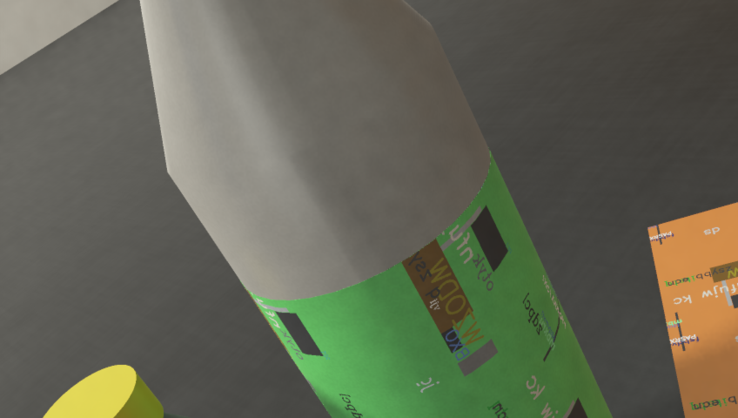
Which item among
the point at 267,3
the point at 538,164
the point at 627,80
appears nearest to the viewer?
the point at 267,3

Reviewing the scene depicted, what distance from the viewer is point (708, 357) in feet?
1.013

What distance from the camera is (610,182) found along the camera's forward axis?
0.464 meters

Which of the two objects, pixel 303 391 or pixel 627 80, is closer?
pixel 303 391

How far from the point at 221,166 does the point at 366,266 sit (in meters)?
0.040

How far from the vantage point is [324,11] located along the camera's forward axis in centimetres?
18.1

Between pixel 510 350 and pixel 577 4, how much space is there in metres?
0.558

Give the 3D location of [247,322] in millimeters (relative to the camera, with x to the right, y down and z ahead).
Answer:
(-76, 71, 521)

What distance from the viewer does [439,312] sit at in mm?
201

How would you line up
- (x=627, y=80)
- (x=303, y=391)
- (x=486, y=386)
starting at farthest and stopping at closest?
(x=627, y=80)
(x=303, y=391)
(x=486, y=386)

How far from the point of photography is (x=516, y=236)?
21.8 centimetres

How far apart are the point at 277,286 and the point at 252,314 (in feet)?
1.088

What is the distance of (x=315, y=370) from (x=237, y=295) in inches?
13.64

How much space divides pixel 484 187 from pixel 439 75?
0.100 feet

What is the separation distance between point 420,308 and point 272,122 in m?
0.058

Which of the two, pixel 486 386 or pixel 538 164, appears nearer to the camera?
pixel 486 386

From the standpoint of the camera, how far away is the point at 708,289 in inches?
13.30

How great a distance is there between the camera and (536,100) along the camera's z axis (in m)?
0.594

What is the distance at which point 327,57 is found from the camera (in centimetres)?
17.9

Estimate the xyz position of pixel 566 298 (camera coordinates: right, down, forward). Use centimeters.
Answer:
(9.4, 4.3, 39.9)

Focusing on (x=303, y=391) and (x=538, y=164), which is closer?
(x=303, y=391)

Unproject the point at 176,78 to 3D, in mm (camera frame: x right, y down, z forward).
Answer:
(-43, -29, 187)

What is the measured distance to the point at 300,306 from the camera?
203 mm
